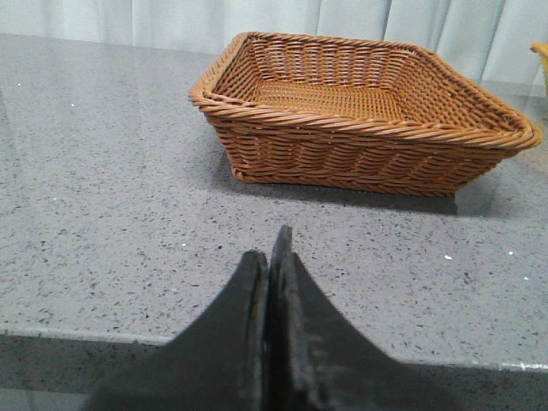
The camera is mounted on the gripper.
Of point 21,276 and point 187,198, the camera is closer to point 21,276.
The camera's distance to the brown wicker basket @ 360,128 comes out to 26 centimetres.
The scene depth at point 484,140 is 26 centimetres.
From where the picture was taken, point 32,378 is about 19 centimetres away.
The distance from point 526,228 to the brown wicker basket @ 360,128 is 14 centimetres.
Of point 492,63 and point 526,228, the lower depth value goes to point 526,228.
